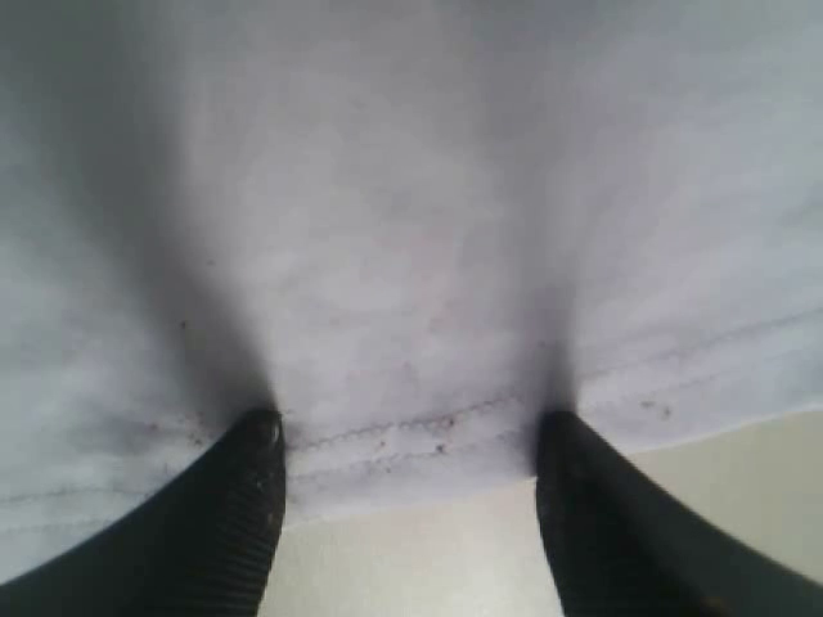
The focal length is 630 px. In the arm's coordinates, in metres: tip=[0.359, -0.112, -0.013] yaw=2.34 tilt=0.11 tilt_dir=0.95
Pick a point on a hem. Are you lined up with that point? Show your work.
Hem: pixel (386, 449)
Going straight down, the gripper lands at: (407, 451)
Error right in the image: about -0.004 m
Error up in the image: about 0.000 m
Image right, in the arm's axes = (cos(yaw), sin(yaw)) = (cos(2.34), sin(2.34)) = (-0.696, 0.718)
Image up, in the arm's axes = (-sin(yaw), cos(yaw)) = (-0.718, -0.696)
Move = error right * image right + error up * image up = -0.004 * (-0.696, 0.718) + 0.000 * (-0.718, -0.696) = (0.003, -0.003) m
Goal = tip + move = (0.359, -0.112) + (0.003, -0.003) = (0.362, -0.115) m
Distance to move = sqrt(0.003^2 + (-0.003)^2) = 0.004 m
Lined up (within 0.02 m)? 0.004 < 0.02, so yes
